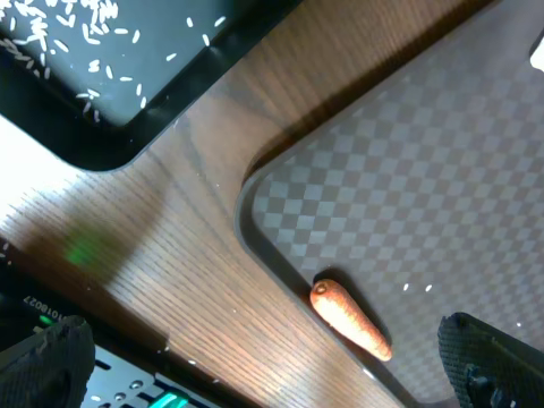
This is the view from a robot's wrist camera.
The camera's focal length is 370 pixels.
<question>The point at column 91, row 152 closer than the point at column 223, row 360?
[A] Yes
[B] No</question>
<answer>A</answer>
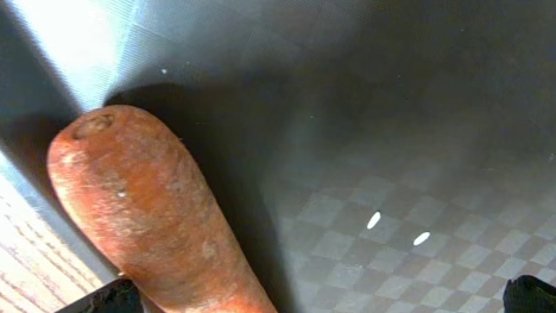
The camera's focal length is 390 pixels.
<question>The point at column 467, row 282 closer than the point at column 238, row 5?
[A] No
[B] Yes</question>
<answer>A</answer>
